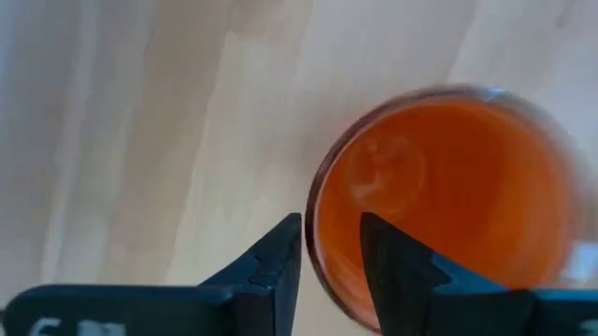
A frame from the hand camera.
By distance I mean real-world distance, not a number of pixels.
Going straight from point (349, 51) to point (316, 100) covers 36 millimetres.
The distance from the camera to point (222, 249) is 217 millimetres.
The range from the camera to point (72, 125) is 208 millimetres.
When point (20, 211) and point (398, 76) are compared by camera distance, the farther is point (20, 211).
